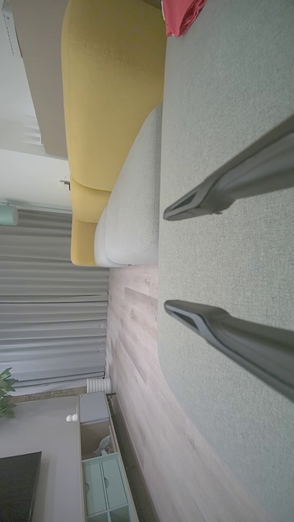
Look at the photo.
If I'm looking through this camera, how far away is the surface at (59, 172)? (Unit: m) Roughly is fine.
2.0 meters or so.

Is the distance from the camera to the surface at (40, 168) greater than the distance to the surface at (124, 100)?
Yes.

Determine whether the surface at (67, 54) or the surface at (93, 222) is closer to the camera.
That's the surface at (67, 54).

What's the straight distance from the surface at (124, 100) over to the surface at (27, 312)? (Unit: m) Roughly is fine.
Approximately 3.5 meters.

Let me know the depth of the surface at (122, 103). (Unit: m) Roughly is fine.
0.8 meters.

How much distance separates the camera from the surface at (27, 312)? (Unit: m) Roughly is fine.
It's 3.2 meters away.

